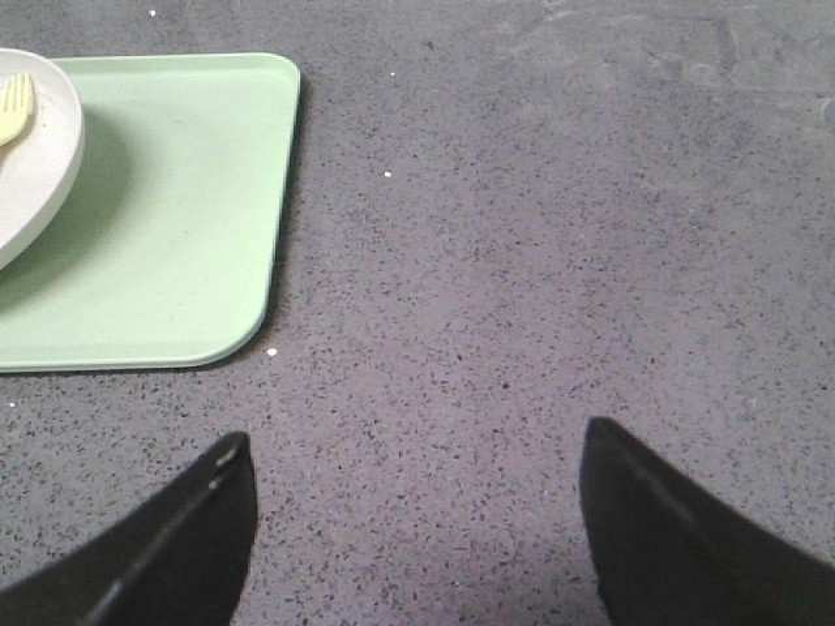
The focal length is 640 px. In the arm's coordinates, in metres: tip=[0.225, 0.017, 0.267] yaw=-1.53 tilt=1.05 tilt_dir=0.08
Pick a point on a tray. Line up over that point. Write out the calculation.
Tray: pixel (149, 270)
Going straight down, the gripper lands: below the picture
Offset right in the picture ~ -0.162 m
Offset up in the picture ~ 0.191 m
Picture right, in the arm's axes = (cos(yaw), sin(yaw)) = (cos(-1.53), sin(-1.53)) = (0.041, -0.999)
Picture up, in the arm's axes = (-sin(yaw), cos(yaw)) = (0.999, 0.041)
Move = offset right * picture right + offset up * picture up = -0.162 * (0.041, -0.999) + 0.191 * (0.999, 0.041) = (0.184, 0.170) m
Target = tip + move = (0.225, 0.017) + (0.184, 0.170) = (0.409, 0.187) m
Distance to move = sqrt(0.184**2 + 0.170**2) = 0.251 m
Lined up already (within 0.02 m)? 0.251 >= 0.02, so no
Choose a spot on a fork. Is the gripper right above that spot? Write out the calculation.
Fork: pixel (18, 91)
Going straight down, the gripper lands: below the picture
Offset right in the picture ~ -0.278 m
Offset up in the picture ~ 0.334 m
Picture right, in the arm's axes = (cos(yaw), sin(yaw)) = (cos(-1.53), sin(-1.53)) = (0.041, -0.999)
Picture up, in the arm's axes = (-sin(yaw), cos(yaw)) = (0.999, 0.041)
Move = offset right * picture right + offset up * picture up = -0.278 * (0.041, -0.999) + 0.334 * (0.999, 0.041) = (0.322, 0.291) m
Target = tip + move = (0.225, 0.017) + (0.322, 0.291) = (0.547, 0.308) m
Distance to move = sqrt(0.322**2 + 0.291**2) = 0.434 m
Lined up (within 0.02 m)? 0.434 >= 0.02, so no
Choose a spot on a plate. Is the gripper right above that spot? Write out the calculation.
Plate: pixel (42, 162)
Going straight down, the gripper lands: below the picture
Offset right in the picture ~ -0.253 m
Offset up in the picture ~ 0.283 m
Picture right, in the arm's axes = (cos(yaw), sin(yaw)) = (cos(-1.53), sin(-1.53)) = (0.041, -0.999)
Picture up, in the arm's axes = (-sin(yaw), cos(yaw)) = (0.999, 0.041)
Move = offset right * picture right + offset up * picture up = -0.253 * (0.041, -0.999) + 0.283 * (0.999, 0.041) = (0.272, 0.264) m
Target = tip + move = (0.225, 0.017) + (0.272, 0.264) = (0.497, 0.281) m
Distance to move = sqrt(0.272**2 + 0.264**2) = 0.379 m
Lined up (within 0.02 m)? 0.379 >= 0.02, so no
